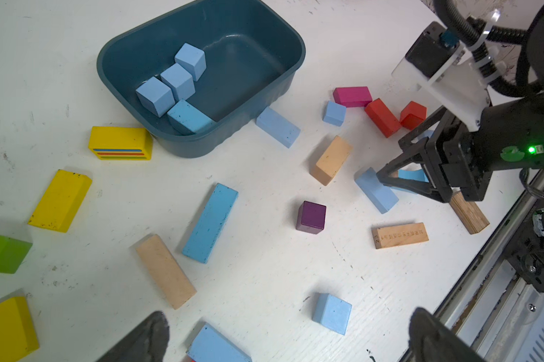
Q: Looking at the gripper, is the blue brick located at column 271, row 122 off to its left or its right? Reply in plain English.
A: Left for the blue brick located at column 271, row 122.
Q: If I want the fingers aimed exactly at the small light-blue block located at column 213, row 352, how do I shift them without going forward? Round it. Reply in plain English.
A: Move the gripper 8 centimetres to the left and 16 centimetres down.
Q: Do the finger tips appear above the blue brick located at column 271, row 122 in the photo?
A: No.
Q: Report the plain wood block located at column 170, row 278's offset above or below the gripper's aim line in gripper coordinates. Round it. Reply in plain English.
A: The up/down move of the end effector in its own frame that lines it up with the plain wood block located at column 170, row 278 is 11 centimetres down.
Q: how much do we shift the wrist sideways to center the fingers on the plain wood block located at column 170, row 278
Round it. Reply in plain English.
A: Maybe 13 centimetres to the left.
